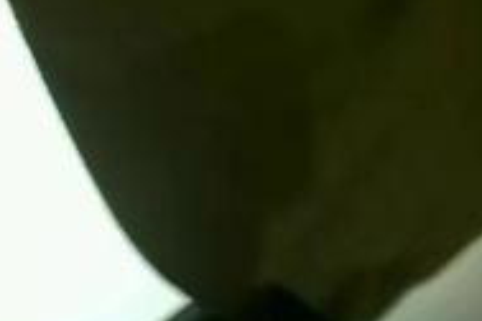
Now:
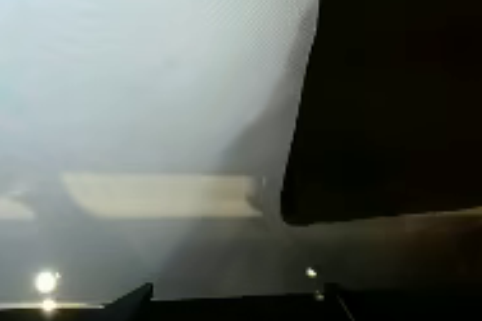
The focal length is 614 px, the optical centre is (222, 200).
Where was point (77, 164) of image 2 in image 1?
out of view
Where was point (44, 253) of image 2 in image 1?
out of view
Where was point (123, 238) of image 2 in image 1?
out of view
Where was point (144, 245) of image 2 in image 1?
out of view
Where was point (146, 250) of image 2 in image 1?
out of view
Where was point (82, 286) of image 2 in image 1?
out of view
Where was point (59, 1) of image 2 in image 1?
out of view
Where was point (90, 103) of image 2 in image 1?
out of view
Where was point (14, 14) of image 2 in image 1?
out of view
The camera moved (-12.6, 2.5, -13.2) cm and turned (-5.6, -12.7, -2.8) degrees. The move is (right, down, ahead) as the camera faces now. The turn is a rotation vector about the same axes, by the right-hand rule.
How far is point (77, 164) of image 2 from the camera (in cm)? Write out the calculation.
Same point in image 1: out of view, so can't triangulate
Depth: about 21.7 cm
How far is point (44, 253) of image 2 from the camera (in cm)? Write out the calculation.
Same point in image 1: out of view, so can't triangulate
Depth: about 22.6 cm
